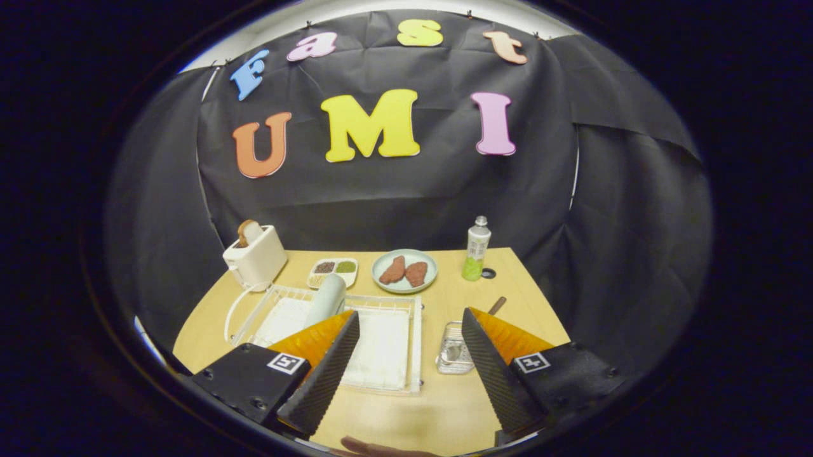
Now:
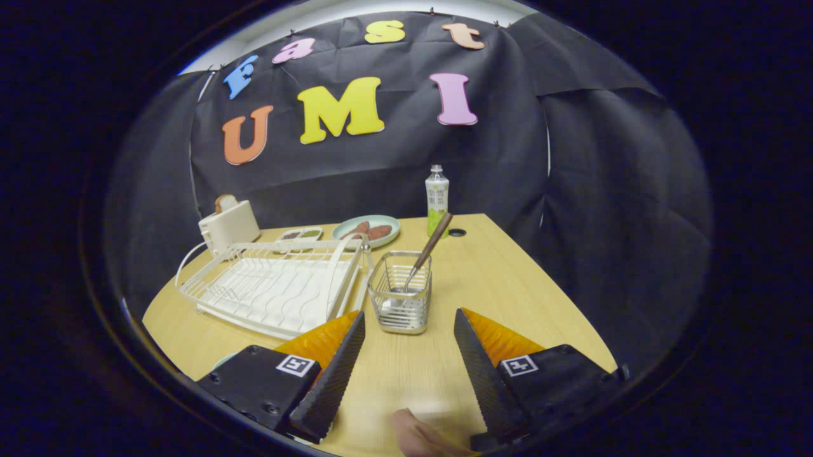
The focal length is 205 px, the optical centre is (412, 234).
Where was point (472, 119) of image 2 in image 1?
[511, 149]
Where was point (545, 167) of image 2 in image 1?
[568, 198]
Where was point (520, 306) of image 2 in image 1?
hidden
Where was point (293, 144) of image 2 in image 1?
[317, 160]
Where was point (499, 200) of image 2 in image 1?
[522, 231]
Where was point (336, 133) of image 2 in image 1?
[367, 153]
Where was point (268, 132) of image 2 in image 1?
[288, 144]
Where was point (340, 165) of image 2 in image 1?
[371, 190]
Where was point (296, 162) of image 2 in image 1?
[321, 181]
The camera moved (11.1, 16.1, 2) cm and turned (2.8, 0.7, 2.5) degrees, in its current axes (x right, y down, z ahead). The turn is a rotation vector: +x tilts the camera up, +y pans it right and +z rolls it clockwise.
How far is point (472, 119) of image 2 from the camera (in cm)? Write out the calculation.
Same point in image 1: (511, 149)
Lens distortion: too large to triangulate
Depth ≈ 66.3 cm
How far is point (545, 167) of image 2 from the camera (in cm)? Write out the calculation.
Same point in image 1: (568, 198)
Lens distortion: too large to triangulate
Depth ≈ 73.8 cm
